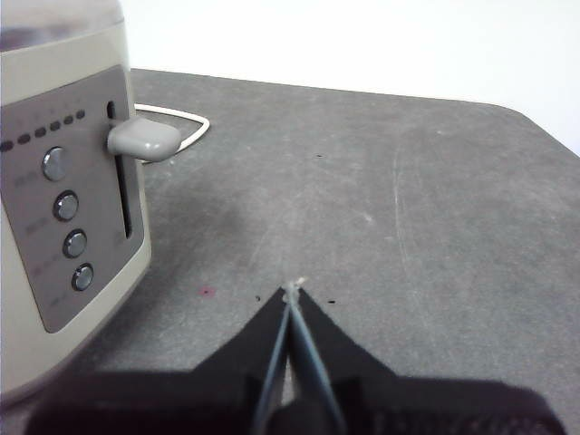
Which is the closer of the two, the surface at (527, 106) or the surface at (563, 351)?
the surface at (563, 351)
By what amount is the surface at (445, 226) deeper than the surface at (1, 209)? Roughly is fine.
approximately 24 centimetres
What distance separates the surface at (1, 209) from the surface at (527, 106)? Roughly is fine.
approximately 81 centimetres
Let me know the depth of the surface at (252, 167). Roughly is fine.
approximately 45 centimetres
